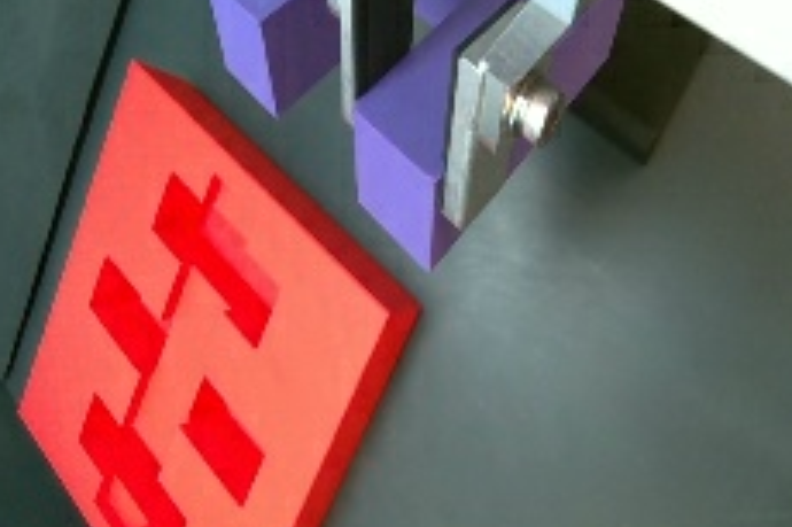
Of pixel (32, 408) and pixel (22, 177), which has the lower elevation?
pixel (22, 177)
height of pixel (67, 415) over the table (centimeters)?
approximately 5.4 centimetres
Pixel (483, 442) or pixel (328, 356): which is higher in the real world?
pixel (328, 356)
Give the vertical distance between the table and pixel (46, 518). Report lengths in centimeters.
approximately 2.5 centimetres
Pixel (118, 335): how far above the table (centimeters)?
approximately 4.7 centimetres
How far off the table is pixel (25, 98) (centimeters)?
approximately 4.0 centimetres
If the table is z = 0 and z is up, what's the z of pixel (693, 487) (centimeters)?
approximately 0.0 centimetres
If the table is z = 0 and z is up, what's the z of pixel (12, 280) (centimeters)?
approximately 1.8 centimetres
